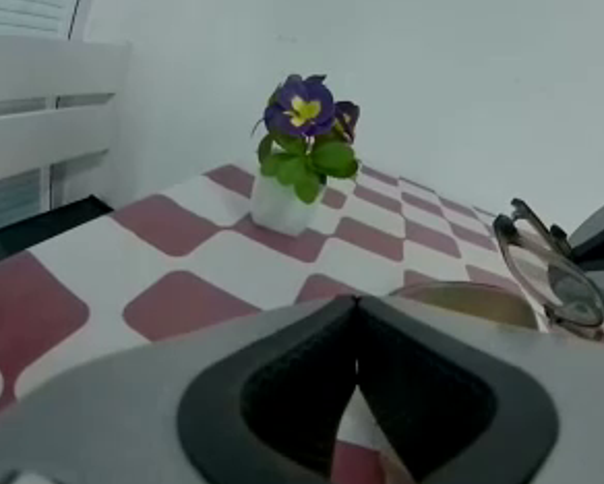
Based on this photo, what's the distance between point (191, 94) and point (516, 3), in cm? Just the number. 79
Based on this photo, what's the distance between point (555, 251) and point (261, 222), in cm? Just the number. 25
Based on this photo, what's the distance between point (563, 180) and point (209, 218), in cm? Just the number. 73
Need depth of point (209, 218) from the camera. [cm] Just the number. 30
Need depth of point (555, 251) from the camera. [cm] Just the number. 12
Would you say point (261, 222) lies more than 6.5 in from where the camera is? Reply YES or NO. YES
